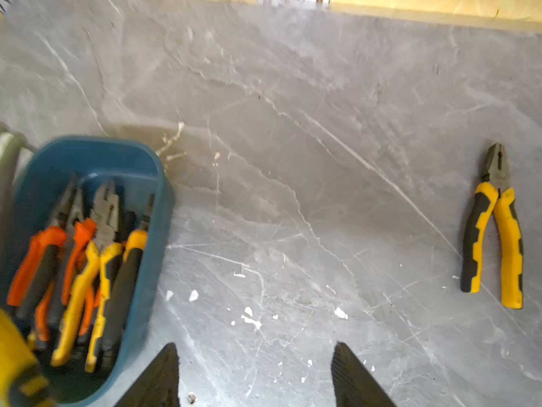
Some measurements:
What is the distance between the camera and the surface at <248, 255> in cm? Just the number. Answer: 30.5
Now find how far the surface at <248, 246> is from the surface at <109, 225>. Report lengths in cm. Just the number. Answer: 16.2
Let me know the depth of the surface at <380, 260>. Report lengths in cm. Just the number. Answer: 30.5
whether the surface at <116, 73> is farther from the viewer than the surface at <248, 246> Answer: Yes
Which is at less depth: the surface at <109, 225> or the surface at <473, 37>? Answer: surface at <109, 225>
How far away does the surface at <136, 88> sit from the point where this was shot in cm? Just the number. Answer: 37.4
